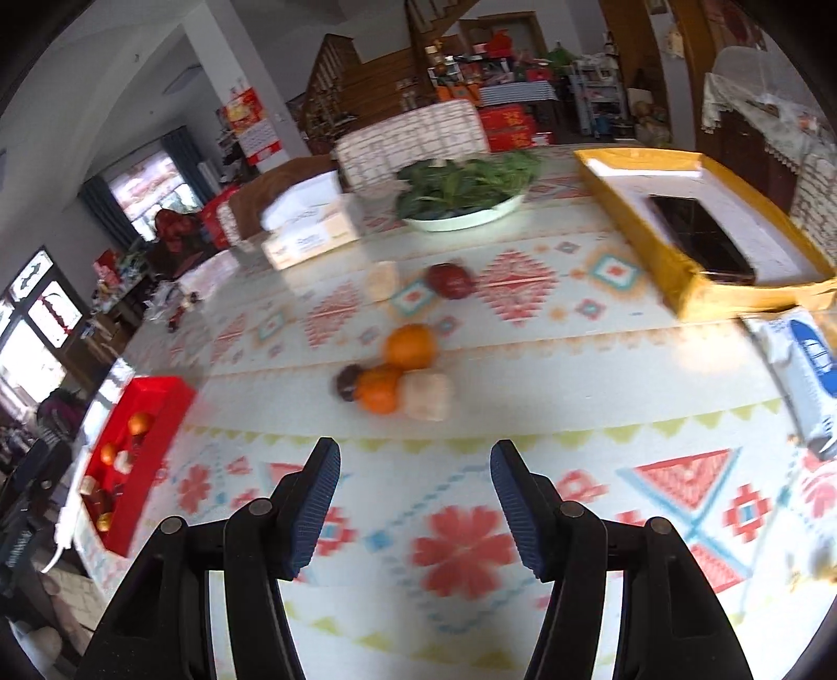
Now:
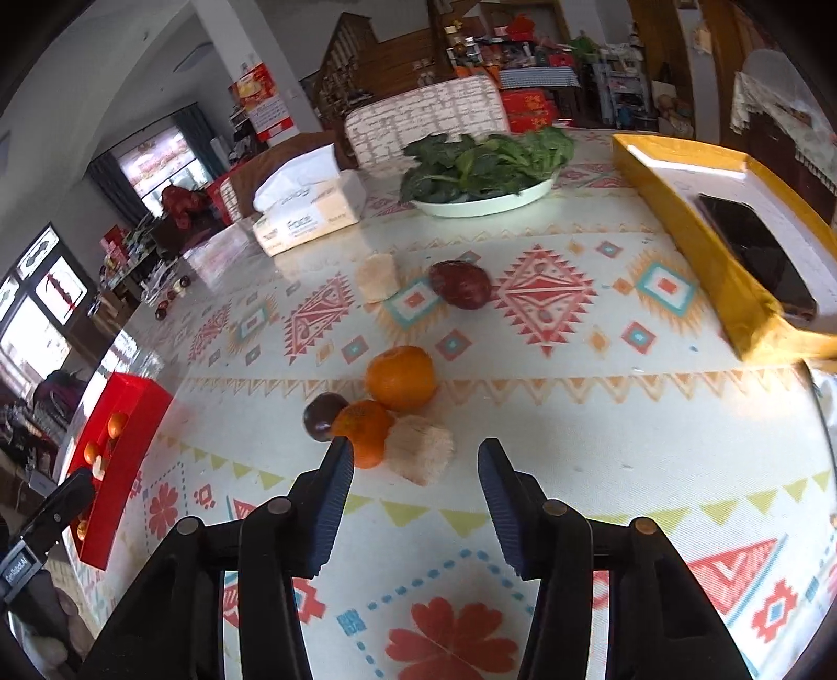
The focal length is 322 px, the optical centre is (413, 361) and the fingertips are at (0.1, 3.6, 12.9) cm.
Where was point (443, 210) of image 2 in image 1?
[432, 225]
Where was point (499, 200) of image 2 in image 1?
[478, 214]
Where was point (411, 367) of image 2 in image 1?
[417, 338]
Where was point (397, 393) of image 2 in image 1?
[407, 358]
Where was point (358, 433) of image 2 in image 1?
[377, 392]
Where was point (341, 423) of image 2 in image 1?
[364, 386]
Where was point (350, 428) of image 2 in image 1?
[371, 388]
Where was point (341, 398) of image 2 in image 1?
[363, 367]
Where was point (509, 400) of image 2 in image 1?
[492, 359]
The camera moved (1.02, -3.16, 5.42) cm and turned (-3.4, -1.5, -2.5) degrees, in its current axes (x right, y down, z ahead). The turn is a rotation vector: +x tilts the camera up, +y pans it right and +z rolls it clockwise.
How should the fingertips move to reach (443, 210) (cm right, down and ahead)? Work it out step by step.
In image 1: (432, 225)
Lens distortion: small
With the camera's turn undone = (432, 225) rotated by (3.4, 1.5, 2.5) degrees = (448, 203)
Parallax in y = 203 - 210 = -7 px, too small to triangulate
Estimated depth ≈ 28.5 cm
Right of the camera ≈ 2.9 cm
Down from the camera ≈ -14.6 cm
From the fingertips = (right, down, depth) - fingertips = (2.9, -14.6, 28.5) - (0.1, 3.6, 12.9) = (2.8, -18.2, 15.6) cm
Between the fingers? no
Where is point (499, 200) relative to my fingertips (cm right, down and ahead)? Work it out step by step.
In image 1: (478, 214)
Lens distortion: too large to triangulate
Estimated depth ≈ 25.6 cm
Right of the camera ≈ 7.8 cm
Down from the camera ≈ -14.5 cm
From the fingertips = (right, down, depth) - fingertips = (7.8, -14.5, 25.6) - (0.1, 3.6, 12.9) = (7.7, -18.1, 12.7) cm
Between the fingers? no
